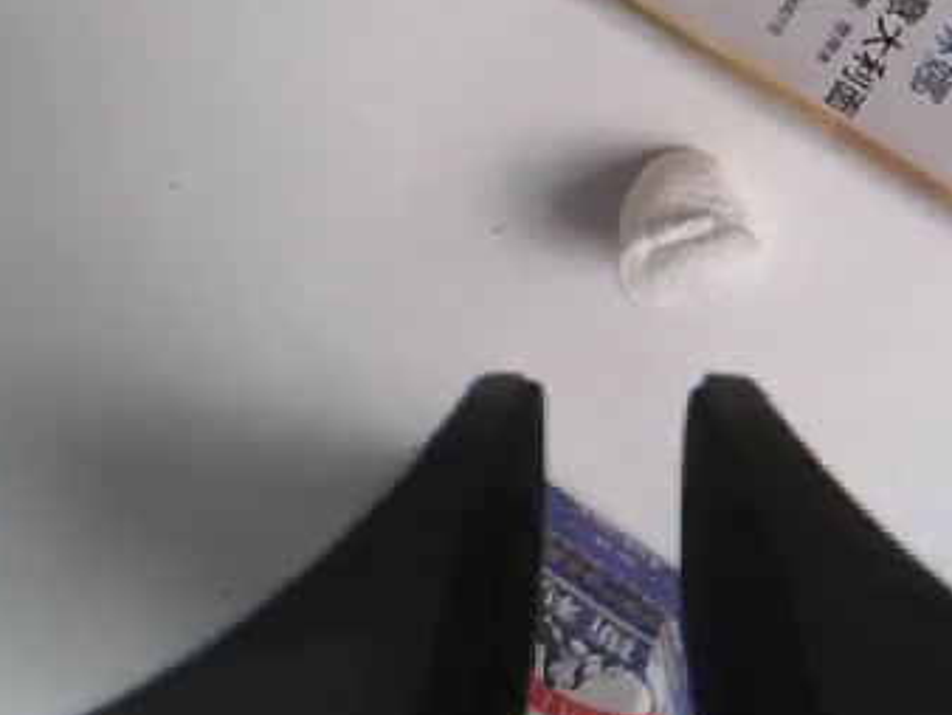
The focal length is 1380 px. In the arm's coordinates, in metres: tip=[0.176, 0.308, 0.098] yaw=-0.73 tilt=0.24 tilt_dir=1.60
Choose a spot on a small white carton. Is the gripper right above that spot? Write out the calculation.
Small white carton: pixel (604, 682)
Where the gripper would land: (696, 277)
Offset right in the picture ≈ -0.009 m
Offset up in the picture ≈ -0.050 m
Picture right, in the arm's axes = (cos(yaw), sin(yaw)) = (cos(-0.73), sin(-0.73)) = (0.745, -0.667)
Picture up, in the arm's axes = (-sin(yaw), cos(yaw)) = (0.667, 0.745)
Move = offset right · picture right + offset up · picture up = -0.009 · (0.745, -0.667) + (-0.050) · (0.667, 0.745) = (-0.040, -0.031) m
New position = tip + move = (0.176, 0.308) + (-0.040, -0.031) = (0.136, 0.277) m
Length of the move = √((-0.040)² + (-0.031)²) = 0.051 m
Lined up (within 0.02 m)? 0.051 ≥ 0.02, so no
